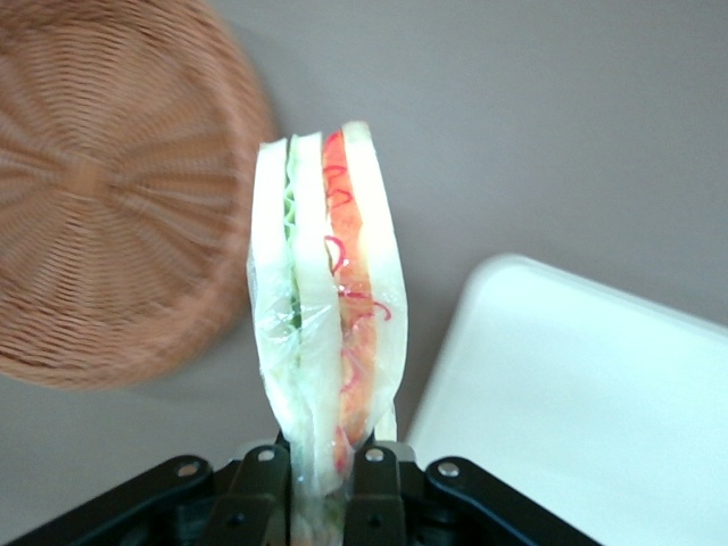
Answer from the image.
The photo places the sandwich at (328, 296) at a depth of 0.124m.
The photo places the tray at (581, 399) at a depth of 0.345m.
The photo places the point at (173, 145) at a depth of 0.317m.
The photo places the point at (247, 134) at a depth of 0.272m.
The photo places the basket at (102, 204) at a depth of 0.328m.
The photo places the point at (287, 414) at a depth of 0.122m.
The distance from the camera to the point at (32, 322) is 0.330m.
The estimated depth of the point at (150, 229) from the camera is 0.329m.
